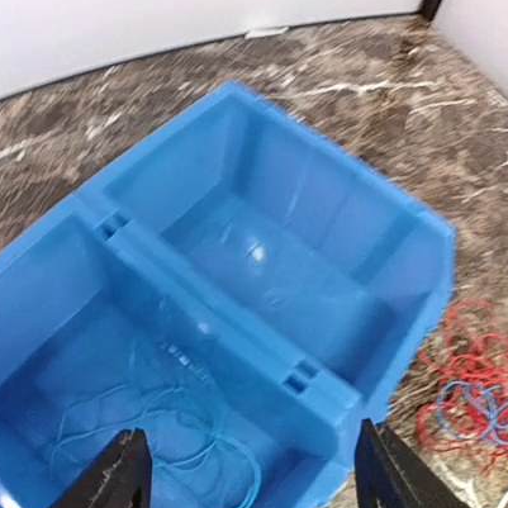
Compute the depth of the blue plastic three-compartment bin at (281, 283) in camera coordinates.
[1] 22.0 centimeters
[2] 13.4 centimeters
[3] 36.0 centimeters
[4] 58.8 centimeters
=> [3]
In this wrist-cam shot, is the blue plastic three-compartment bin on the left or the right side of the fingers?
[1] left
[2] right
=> [2]
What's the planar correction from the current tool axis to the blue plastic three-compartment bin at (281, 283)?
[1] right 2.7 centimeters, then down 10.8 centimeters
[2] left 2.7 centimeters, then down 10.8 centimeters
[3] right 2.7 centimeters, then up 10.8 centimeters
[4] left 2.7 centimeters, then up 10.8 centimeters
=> [1]
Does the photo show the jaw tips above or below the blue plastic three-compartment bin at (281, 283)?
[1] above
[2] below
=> [2]
